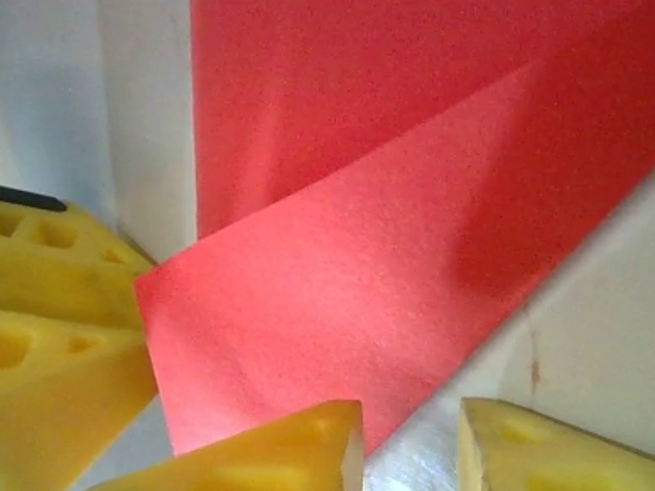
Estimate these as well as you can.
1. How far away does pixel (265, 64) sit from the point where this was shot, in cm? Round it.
about 10 cm
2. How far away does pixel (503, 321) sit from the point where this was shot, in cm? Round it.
about 8 cm
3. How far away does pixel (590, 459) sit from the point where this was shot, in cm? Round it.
about 7 cm
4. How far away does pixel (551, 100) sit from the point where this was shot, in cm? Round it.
about 6 cm
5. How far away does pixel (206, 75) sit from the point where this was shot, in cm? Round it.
about 11 cm
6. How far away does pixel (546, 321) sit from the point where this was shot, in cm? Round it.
about 8 cm
